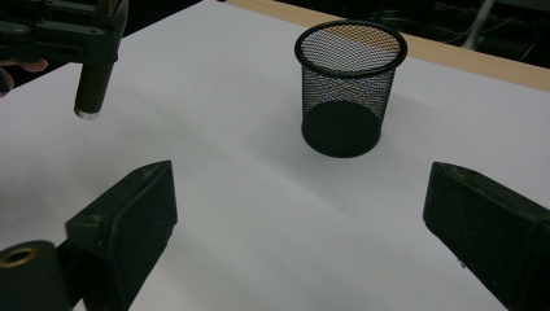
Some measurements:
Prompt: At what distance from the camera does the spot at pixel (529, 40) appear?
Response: ~1426 mm

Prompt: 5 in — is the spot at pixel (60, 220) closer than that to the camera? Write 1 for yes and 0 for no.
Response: 0

